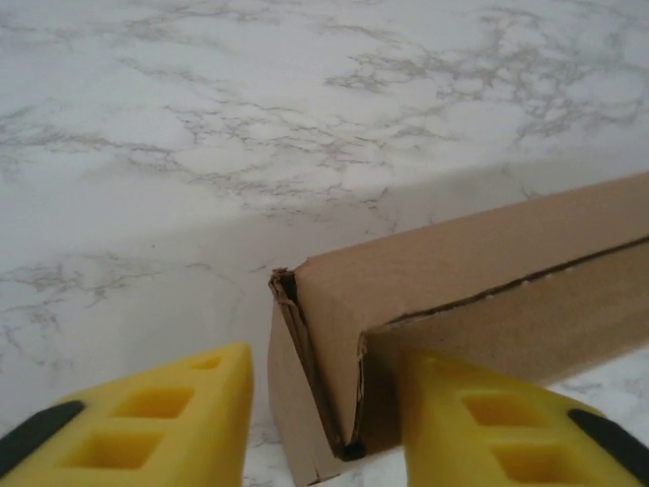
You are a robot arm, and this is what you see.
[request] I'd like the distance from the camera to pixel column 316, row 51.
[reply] 42.0 cm
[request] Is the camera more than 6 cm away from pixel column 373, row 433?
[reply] yep
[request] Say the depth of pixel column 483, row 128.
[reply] 39.2 cm
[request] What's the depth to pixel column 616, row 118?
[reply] 43.2 cm
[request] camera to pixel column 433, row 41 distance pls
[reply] 46.0 cm
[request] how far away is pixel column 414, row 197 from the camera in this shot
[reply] 33.4 cm
